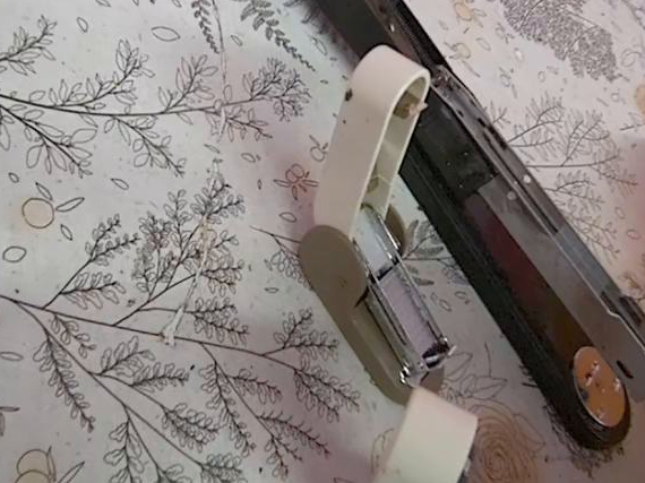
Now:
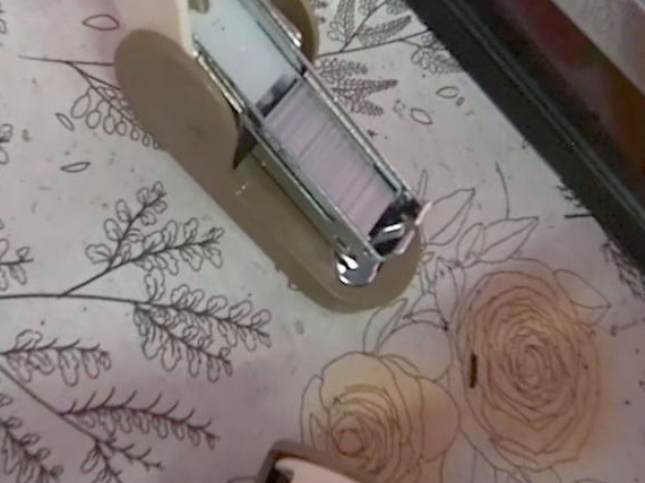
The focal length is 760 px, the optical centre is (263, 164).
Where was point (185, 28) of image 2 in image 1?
[352, 229]
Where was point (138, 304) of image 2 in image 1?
[296, 370]
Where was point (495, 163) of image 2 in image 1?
[484, 342]
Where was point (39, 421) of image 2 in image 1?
[246, 417]
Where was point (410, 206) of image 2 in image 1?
[444, 347]
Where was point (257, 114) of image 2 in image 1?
[374, 279]
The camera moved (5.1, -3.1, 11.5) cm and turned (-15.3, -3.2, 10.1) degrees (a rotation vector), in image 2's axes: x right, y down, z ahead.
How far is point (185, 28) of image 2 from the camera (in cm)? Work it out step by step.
In image 1: (352, 229)
Lens distortion: small, but non-square pixels can throw off triangulation
Depth by eye ≈ 11.8 cm
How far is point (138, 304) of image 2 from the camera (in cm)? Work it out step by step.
In image 1: (296, 370)
Lens distortion: small, but non-square pixels can throw off triangulation
Depth by eye ≈ 13.2 cm
